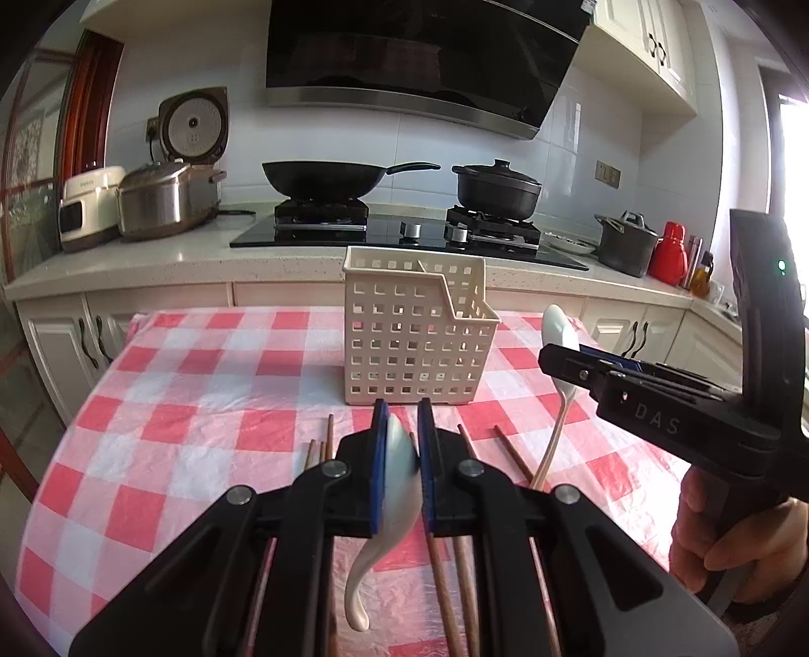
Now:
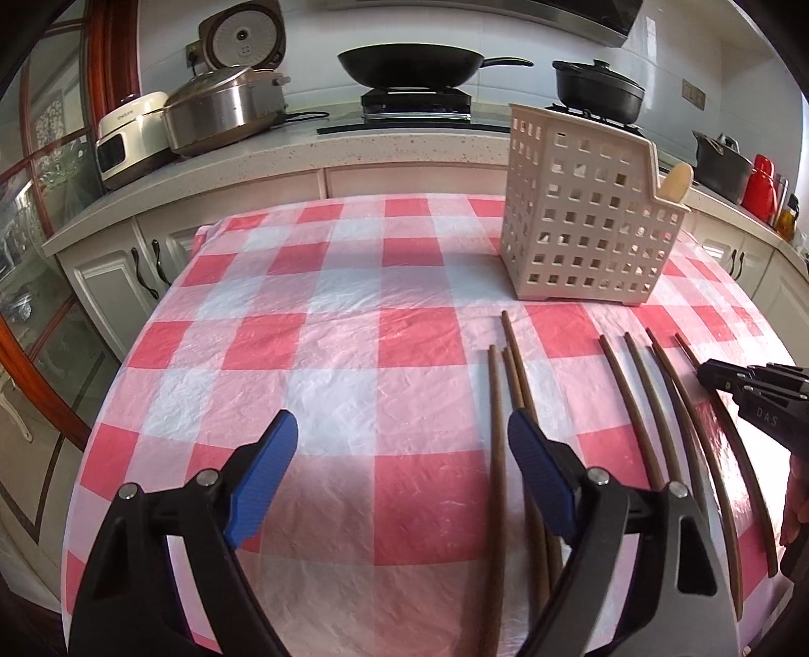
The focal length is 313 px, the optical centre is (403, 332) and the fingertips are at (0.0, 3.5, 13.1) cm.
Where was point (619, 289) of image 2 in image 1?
[438, 393]
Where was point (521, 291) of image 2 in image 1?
[349, 399]
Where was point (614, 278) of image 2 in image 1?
[430, 385]
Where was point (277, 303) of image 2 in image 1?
[180, 397]
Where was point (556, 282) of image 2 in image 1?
[376, 391]
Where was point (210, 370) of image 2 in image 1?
[133, 438]
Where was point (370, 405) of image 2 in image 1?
[226, 473]
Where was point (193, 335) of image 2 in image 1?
[123, 411]
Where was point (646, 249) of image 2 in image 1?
[458, 360]
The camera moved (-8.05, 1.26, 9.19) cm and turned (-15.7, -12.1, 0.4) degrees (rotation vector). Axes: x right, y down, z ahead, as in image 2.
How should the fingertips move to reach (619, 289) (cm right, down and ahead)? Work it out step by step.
In image 1: (438, 393)
Lens distortion: too large to triangulate
Depth: about 22.0 cm
Right of the camera: about 18.5 cm
Down from the camera: about -3.7 cm
Offset = (right, down, depth) - fingertips = (18.5, -3.7, 22.0) - (0.0, 3.5, 13.1) = (18.5, -7.2, 8.9) cm
If I closed now, would that point be between the fingertips? no
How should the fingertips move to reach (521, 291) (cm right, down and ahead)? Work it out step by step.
In image 1: (349, 399)
Lens distortion: too large to triangulate
Depth: about 23.1 cm
Right of the camera: about 9.2 cm
Down from the camera: about -3.2 cm
Offset = (right, down, depth) - fingertips = (9.2, -3.2, 23.1) - (0.0, 3.5, 13.1) = (9.2, -6.7, 10.0) cm
If I closed now, would that point be between the fingertips? no
